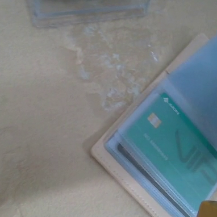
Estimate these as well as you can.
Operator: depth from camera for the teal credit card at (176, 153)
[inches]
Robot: Roughly 7.1 inches
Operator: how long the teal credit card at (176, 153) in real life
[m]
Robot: Roughly 0.091 metres
